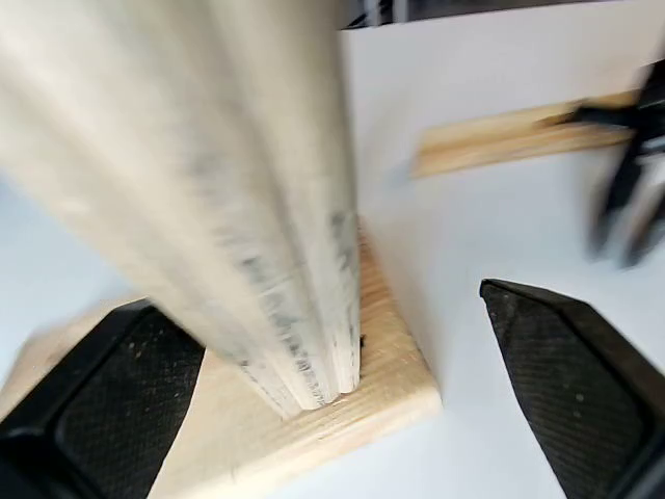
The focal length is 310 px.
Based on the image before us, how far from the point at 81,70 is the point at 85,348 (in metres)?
0.048

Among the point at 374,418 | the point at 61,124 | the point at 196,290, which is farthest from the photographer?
the point at 374,418

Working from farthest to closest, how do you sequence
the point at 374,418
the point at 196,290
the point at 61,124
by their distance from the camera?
1. the point at 374,418
2. the point at 196,290
3. the point at 61,124

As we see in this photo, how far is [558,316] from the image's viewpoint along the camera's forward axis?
0.064m

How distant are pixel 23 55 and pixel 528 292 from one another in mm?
97

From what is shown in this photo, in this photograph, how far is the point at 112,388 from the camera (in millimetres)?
57

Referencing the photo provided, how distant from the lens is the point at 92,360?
5.6cm

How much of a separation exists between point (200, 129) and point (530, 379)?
8.4 centimetres

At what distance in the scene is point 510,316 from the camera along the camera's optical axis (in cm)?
8.2

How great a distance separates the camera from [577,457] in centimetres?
6.0

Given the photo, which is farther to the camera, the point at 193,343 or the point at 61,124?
the point at 193,343

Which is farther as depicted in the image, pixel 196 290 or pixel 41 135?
pixel 196 290

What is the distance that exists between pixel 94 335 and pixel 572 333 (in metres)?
0.093

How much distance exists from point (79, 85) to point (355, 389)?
126mm

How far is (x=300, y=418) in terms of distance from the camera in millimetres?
131

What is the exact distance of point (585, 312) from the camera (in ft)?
0.212

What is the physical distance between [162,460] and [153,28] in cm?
7.8

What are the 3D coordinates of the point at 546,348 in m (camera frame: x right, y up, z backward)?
(0.044, -0.017, -0.068)

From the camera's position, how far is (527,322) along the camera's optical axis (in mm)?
75

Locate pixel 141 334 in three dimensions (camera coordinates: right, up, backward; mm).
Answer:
(-40, -13, -63)

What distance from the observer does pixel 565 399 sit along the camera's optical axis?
6.3 centimetres

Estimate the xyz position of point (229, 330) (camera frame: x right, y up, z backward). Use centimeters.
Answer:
(-2.5, -1.4, -7.2)

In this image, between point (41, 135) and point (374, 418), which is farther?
point (374, 418)
